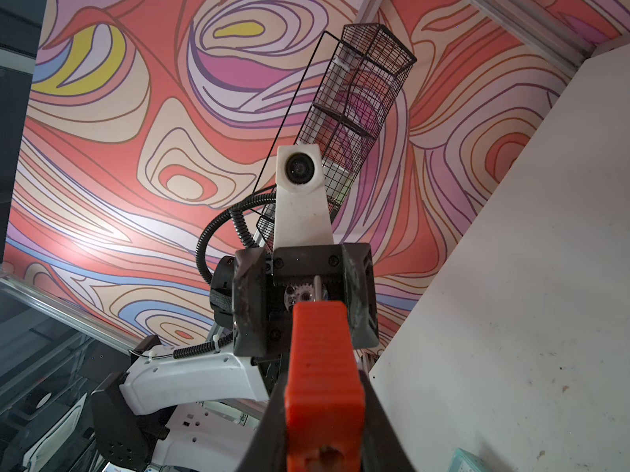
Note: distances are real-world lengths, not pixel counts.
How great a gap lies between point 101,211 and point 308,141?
0.519 m

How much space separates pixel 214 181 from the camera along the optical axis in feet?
1.975

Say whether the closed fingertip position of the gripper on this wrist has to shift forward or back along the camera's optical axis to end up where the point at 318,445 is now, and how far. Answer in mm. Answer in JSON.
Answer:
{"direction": "back", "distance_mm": 22}

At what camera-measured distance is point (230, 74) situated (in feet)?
1.778

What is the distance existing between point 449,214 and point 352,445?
0.605 meters

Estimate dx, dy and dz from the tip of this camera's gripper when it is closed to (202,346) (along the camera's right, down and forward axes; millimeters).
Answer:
(-136, 75, 227)

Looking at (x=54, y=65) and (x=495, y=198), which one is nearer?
(x=495, y=198)

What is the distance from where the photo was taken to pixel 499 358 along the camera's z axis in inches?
13.43

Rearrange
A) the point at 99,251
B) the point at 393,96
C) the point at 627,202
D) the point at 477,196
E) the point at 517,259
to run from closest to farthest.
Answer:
the point at 627,202 → the point at 517,259 → the point at 393,96 → the point at 477,196 → the point at 99,251

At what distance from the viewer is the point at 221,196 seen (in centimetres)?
61.1

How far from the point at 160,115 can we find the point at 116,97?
0.096m

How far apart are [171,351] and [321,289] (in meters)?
0.266

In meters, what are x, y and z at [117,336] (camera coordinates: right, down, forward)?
(-0.523, 0.250, 0.712)

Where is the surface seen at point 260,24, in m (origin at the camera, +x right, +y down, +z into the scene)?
(-0.106, -0.387, 0.516)

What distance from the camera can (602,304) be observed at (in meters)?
0.264

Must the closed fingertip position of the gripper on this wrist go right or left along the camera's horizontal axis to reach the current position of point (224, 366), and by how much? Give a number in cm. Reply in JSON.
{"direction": "left", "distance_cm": 10.0}

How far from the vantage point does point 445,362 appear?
0.423m

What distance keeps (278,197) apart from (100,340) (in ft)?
2.616

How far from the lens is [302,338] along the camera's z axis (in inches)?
3.62

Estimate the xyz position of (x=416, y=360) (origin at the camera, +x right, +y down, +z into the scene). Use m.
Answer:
(0.190, 0.218, 0.492)

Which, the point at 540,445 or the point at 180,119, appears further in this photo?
the point at 180,119

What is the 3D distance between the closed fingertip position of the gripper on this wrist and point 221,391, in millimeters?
260

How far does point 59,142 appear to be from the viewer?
0.599 metres

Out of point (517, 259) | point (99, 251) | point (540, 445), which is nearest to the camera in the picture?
point (540, 445)

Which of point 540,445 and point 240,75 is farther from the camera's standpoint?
point 240,75

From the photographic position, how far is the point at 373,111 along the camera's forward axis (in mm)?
520

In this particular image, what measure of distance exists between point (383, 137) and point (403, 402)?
484 millimetres
